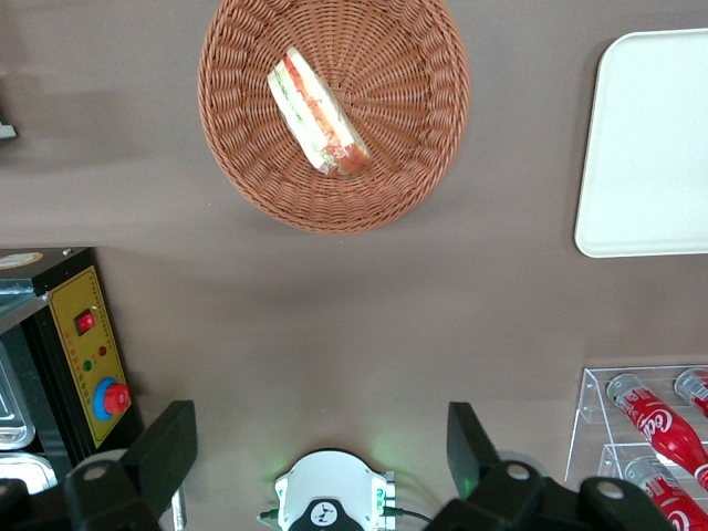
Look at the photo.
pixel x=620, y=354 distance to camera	639 mm
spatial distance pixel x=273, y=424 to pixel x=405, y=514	295 mm
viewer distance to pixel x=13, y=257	553 mm
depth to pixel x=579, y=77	500 mm
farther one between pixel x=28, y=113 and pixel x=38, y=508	pixel x=28, y=113
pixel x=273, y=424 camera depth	695 mm
